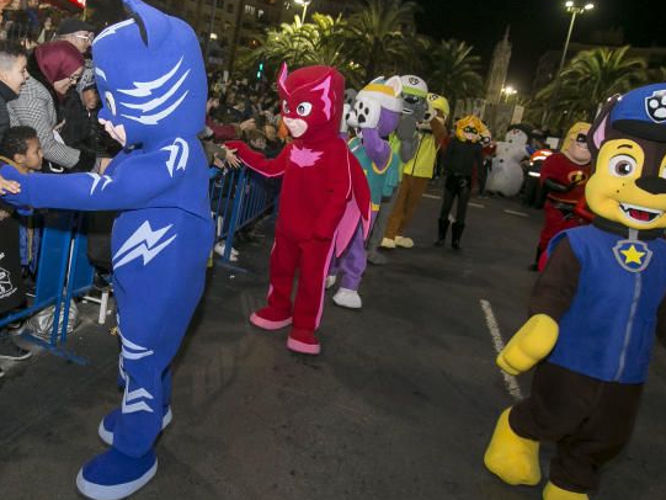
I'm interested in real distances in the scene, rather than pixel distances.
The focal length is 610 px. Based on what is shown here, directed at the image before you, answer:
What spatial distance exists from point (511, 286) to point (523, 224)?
6.44 m

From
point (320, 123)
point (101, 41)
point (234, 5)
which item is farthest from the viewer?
point (234, 5)

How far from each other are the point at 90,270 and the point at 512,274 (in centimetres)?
669

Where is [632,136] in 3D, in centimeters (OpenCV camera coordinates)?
(148, -59, 337)

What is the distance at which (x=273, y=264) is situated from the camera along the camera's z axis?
5.22 metres

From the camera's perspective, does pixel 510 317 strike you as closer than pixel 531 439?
No

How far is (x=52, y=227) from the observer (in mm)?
3626

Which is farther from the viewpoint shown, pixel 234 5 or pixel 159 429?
pixel 234 5

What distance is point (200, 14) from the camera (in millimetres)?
70312

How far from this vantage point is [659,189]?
127 inches

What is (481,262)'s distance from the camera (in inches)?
385

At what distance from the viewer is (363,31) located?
24791 mm

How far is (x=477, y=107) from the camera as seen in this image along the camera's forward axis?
40.4 meters

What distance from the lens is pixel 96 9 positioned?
150 inches

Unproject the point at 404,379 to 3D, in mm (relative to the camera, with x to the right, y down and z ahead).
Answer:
(515, 993, 4952)

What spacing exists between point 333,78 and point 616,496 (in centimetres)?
325

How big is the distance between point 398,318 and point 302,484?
3253 millimetres

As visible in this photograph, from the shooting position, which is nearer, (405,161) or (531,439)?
(531,439)

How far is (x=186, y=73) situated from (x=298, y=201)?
2.36m

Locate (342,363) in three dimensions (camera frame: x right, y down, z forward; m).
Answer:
(0.05, 0.89, 4.96)

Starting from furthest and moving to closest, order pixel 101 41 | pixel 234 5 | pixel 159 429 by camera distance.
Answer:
pixel 234 5 → pixel 159 429 → pixel 101 41

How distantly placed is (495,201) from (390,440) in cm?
1534

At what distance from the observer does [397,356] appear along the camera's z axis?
5393 millimetres
